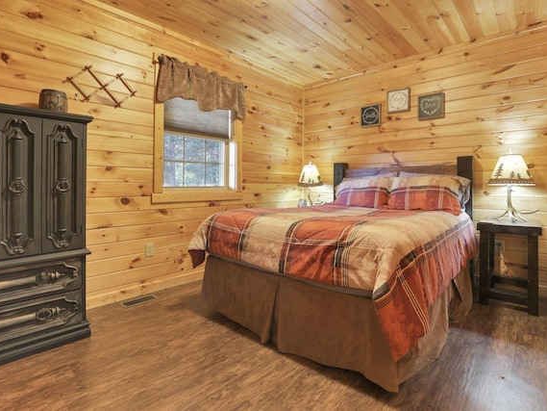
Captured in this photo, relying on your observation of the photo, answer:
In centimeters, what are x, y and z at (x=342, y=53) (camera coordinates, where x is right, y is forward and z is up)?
(72, 331, 158)

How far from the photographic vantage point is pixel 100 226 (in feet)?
8.41

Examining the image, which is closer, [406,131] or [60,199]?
[60,199]

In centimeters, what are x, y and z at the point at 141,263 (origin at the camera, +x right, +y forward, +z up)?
(-115, 285, -51)

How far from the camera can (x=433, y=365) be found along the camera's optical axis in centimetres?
167

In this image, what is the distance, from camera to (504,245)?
2.81 m

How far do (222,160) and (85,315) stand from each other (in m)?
2.03

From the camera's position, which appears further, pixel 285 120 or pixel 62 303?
pixel 285 120

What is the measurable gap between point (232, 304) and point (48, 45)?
220cm

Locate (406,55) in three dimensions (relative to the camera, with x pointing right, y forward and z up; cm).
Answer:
(139, 333, 157)

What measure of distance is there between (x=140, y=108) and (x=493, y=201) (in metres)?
3.26

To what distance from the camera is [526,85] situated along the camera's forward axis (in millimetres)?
2699

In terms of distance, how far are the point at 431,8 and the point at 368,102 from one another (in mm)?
1299

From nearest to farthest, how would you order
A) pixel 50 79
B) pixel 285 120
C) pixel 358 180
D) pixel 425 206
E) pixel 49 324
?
pixel 49 324 < pixel 50 79 < pixel 425 206 < pixel 358 180 < pixel 285 120

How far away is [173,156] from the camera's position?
312 centimetres

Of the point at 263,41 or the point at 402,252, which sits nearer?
the point at 402,252

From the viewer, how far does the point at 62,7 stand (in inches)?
91.6

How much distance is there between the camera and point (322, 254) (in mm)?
1597

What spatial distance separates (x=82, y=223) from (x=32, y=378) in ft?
2.77

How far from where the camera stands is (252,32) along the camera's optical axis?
2.94m

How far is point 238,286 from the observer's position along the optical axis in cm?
214

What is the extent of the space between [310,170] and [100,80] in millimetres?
2292

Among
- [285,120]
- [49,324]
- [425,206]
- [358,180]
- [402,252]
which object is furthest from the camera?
[285,120]
